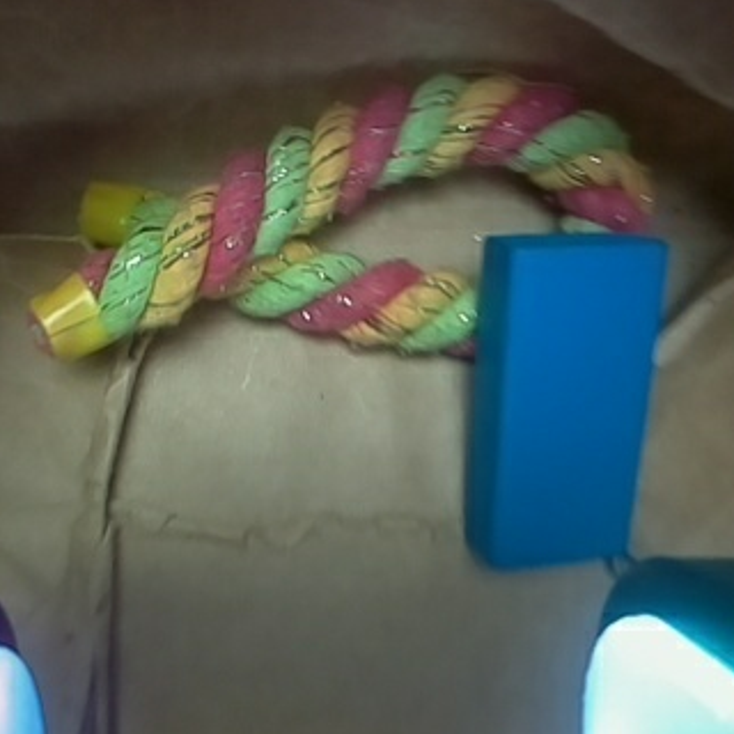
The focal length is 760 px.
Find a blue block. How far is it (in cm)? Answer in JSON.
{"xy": [569, 303], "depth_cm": 12.7}
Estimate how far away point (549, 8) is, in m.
0.134
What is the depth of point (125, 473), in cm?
14.8
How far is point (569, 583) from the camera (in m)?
0.156
